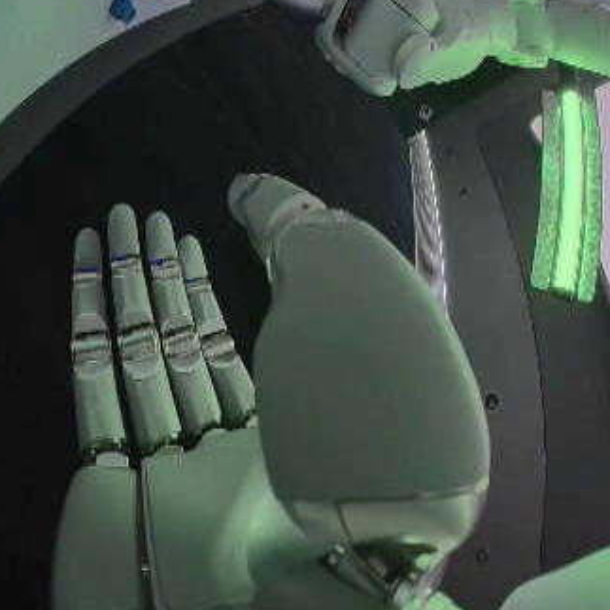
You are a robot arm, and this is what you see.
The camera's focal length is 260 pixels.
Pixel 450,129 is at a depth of 7 feet.
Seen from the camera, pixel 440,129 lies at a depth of 7 feet.
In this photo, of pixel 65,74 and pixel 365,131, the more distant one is pixel 365,131.
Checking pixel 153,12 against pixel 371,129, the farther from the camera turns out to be pixel 371,129.
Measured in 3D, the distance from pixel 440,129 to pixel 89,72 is 10 feet.
